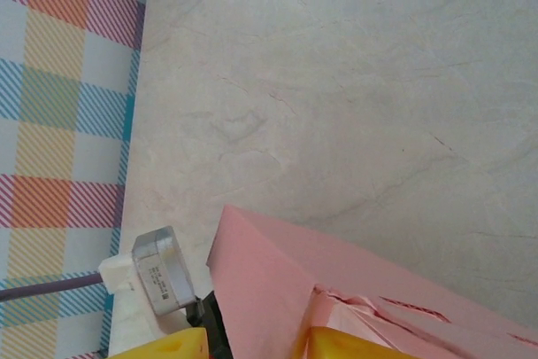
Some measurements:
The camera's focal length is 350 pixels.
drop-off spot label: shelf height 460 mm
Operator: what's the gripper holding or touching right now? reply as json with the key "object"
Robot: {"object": "pink folded item"}
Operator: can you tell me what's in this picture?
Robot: a pink folded item with creased or torn edges is at the yellow gripper tips, over a pale marbled surface with a colourful plaid pattern along the left side.
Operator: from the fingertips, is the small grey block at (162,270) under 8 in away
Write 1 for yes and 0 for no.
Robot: 1
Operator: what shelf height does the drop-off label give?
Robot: 460 mm
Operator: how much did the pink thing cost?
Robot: can't tell from the photo
